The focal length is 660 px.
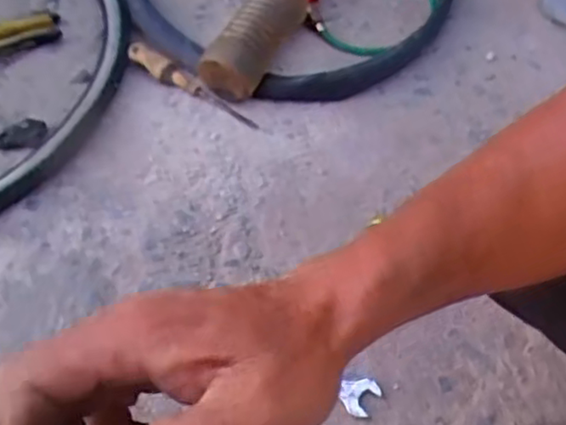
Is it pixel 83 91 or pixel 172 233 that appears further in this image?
pixel 83 91

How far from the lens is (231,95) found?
0.863 meters

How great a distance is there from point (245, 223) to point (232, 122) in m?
0.157

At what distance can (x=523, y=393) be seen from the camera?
0.635 meters

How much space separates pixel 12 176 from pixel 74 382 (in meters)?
0.670

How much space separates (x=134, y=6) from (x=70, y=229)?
0.361 meters

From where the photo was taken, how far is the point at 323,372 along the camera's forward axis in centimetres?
24.8

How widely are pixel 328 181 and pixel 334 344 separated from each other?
0.542 m

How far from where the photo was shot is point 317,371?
0.245 meters

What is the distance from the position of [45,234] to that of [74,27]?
0.363 m

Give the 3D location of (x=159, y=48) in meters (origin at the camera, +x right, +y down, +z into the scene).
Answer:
(-0.167, -0.223, 0.916)

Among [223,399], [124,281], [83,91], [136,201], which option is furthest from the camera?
[83,91]

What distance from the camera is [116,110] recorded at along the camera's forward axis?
35.03 inches

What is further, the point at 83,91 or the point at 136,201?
the point at 83,91

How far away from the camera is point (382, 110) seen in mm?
841

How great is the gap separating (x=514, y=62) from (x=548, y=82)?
0.054 m

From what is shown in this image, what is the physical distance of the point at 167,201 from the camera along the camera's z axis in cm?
81.4

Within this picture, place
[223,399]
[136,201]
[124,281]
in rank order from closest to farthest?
[223,399] < [124,281] < [136,201]

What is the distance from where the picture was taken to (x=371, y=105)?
847 millimetres

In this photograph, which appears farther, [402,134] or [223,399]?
[402,134]

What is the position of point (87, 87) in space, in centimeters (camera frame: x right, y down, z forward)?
(-26.3, -17.1, 92.3)

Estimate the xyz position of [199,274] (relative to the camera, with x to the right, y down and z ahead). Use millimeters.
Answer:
(-92, 68, 748)

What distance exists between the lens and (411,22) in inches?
37.36
